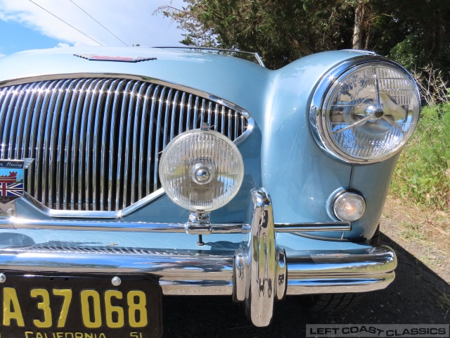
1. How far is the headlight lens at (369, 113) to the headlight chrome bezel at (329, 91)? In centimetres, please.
Approx. 7.5 cm.
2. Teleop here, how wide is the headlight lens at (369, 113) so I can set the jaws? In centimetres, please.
Approx. 18.0 cm.
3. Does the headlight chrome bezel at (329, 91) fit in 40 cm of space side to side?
Yes.
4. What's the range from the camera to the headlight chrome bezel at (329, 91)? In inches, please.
Approx. 37.4 in.
